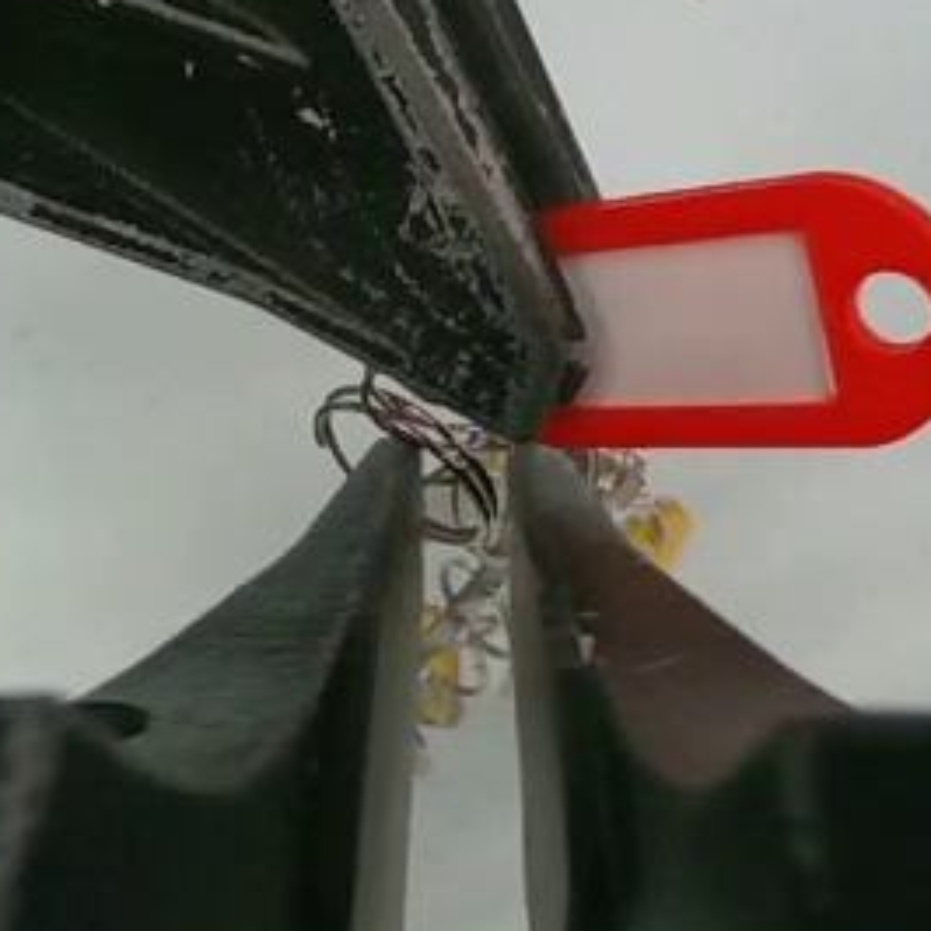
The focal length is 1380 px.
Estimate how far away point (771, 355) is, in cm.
11.1
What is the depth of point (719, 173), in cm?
51.9
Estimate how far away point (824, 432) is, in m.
0.110
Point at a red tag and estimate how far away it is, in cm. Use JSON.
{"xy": [719, 295], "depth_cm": 11.2}
